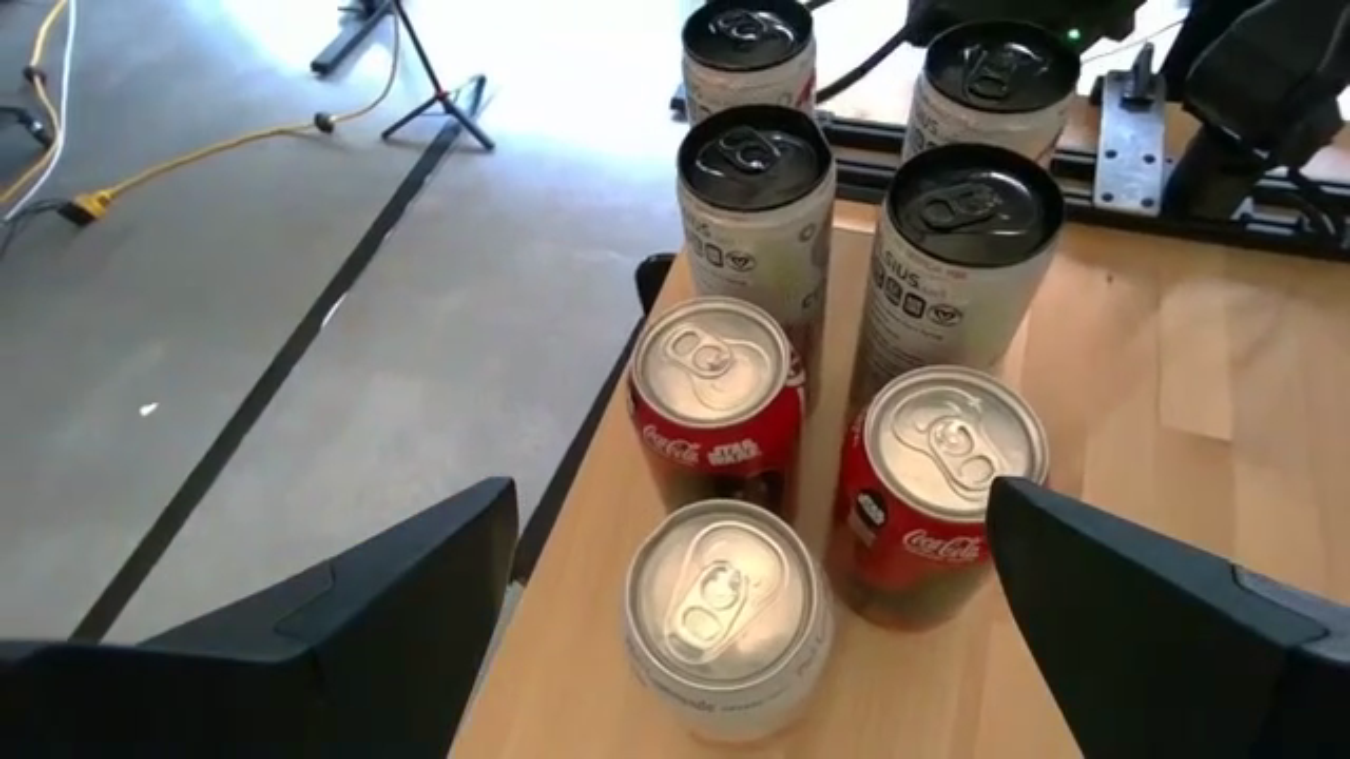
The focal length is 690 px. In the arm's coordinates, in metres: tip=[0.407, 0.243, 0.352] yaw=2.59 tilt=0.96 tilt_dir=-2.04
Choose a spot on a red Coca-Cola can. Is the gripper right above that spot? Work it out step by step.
Red Coca-Cola can: at (714, 372)
Where the gripper would land: (763, 645)
Gap right in the image ≈ -0.010 m
Gap up in the image ≈ 0.088 m
Image right, in the arm's axes = (cos(yaw), sin(yaw)) = (cos(2.59), sin(2.59)) = (-0.852, 0.524)
Image up, in the arm's axes = (-sin(yaw), cos(yaw)) = (-0.524, -0.852)
Move = gap right · image right + gap up · image up = -0.010 · (-0.852, 0.524) + 0.088 · (-0.524, -0.852) = (-0.038, -0.080) m
Goal = tip + move = (0.407, 0.243) + (-0.038, -0.080) = (0.369, 0.163) m
Distance to move = √((-0.038)² + (-0.080)²) = 0.089 m
Lined up (within 0.02 m)? 0.089 ≥ 0.02, so no
